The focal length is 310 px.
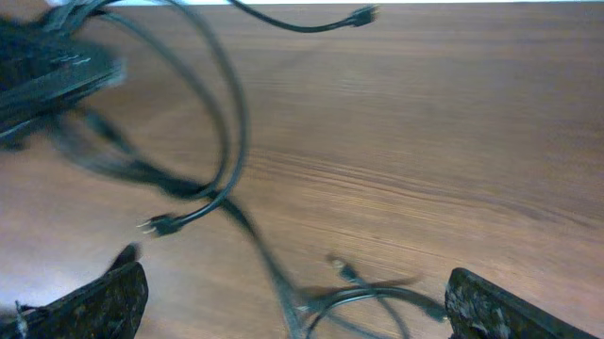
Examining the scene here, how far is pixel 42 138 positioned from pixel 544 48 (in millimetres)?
944

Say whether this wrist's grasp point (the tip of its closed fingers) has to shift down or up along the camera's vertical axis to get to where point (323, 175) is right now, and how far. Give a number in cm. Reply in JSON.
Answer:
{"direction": "up", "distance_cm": 2.5}

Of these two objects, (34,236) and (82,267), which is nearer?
(82,267)

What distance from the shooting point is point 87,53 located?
170 mm

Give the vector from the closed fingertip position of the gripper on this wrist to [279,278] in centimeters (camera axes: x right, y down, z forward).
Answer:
(-2.5, 10.9, 30.6)

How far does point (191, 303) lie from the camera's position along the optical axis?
407 millimetres

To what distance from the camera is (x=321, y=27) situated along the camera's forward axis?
24.44 inches

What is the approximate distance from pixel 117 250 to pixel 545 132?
65.1 centimetres

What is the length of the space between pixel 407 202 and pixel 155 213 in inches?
15.06

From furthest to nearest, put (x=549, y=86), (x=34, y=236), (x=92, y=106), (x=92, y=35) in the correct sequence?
1. (x=92, y=35)
2. (x=92, y=106)
3. (x=34, y=236)
4. (x=549, y=86)

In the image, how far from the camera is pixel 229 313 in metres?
0.392

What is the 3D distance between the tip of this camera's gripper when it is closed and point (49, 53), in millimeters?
181

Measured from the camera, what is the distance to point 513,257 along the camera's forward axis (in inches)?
14.19

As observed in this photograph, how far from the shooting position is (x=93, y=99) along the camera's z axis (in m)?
0.651

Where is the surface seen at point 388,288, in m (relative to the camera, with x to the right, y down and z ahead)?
(0.108, 0.145, 0.370)

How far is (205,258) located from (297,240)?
0.443ft

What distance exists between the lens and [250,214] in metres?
0.452

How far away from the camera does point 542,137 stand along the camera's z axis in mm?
424

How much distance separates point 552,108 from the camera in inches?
17.35

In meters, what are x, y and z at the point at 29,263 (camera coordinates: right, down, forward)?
(-0.432, 0.151, 0.486)

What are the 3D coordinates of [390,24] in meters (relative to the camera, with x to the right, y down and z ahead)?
(0.175, -0.279, 0.588)

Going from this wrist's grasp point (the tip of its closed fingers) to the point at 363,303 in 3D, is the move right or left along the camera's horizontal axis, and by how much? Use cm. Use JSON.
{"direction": "right", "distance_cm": 7.8}

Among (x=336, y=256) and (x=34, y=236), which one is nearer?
(x=336, y=256)

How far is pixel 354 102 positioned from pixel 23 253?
600 millimetres

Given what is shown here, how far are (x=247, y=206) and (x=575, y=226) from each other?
0.419 metres

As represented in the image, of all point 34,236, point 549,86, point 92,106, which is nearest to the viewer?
point 549,86

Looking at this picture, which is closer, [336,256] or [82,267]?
[336,256]
